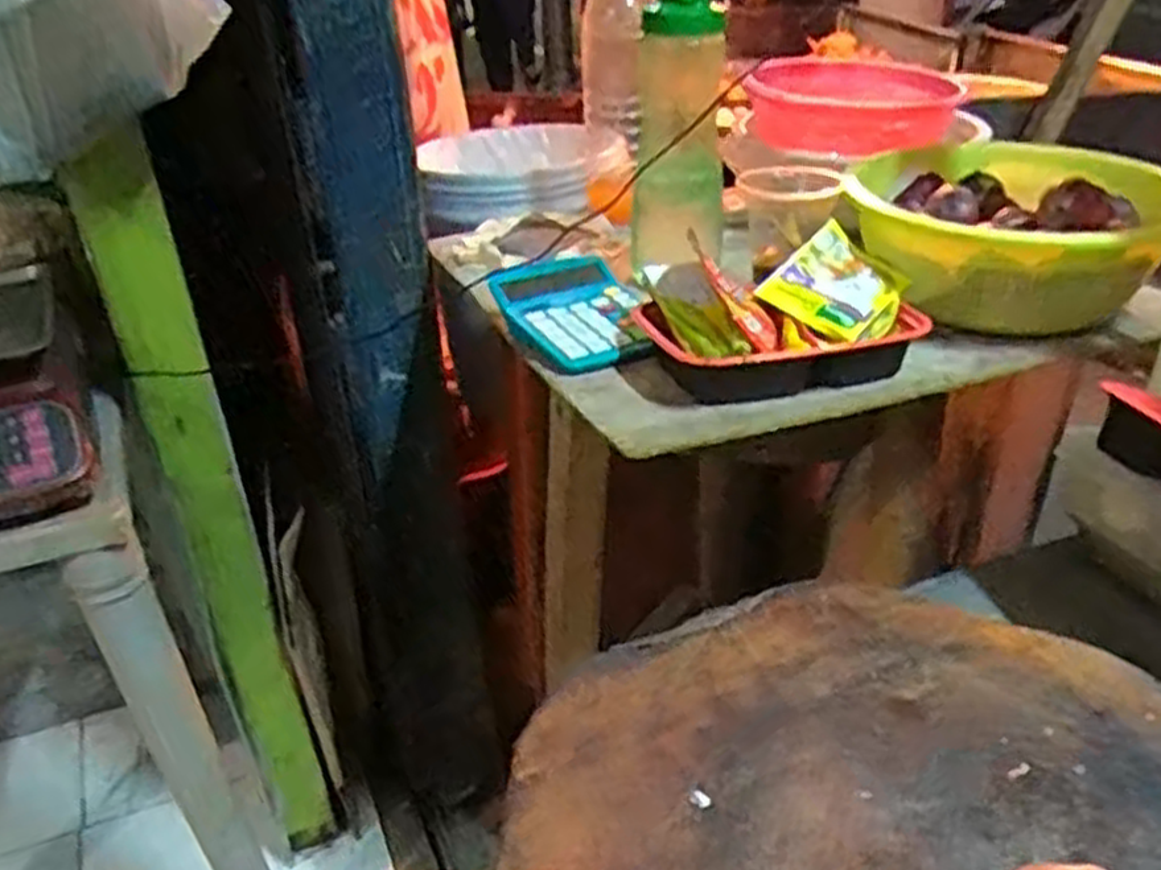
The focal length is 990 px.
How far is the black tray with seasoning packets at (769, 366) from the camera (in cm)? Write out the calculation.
Opposite edges: (634, 323), (931, 328)
Real size ≈ 24.0 cm
Size in pixels = √((931 − 634)² + (328 − 323)²) = 297 px
Distance = focal length × real size ÷ size in pixels = 990 × 24.0 ÷ 297 = 80.0 cm
